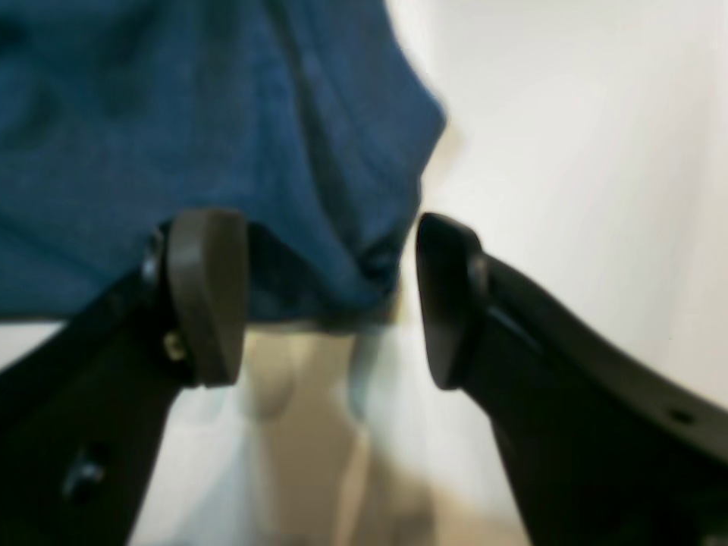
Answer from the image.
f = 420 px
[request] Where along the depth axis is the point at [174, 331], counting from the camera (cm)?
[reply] Somewhere near 8.0 centimeters.
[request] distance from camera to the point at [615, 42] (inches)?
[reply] Close to 5.8 inches.
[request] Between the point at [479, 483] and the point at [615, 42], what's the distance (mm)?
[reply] Looks like 152 millimeters.
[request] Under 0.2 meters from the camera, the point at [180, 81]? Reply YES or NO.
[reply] YES.
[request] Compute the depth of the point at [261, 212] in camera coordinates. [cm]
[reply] 10.4 centimeters or so.
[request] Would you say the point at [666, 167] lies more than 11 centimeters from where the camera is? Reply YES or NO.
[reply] YES.
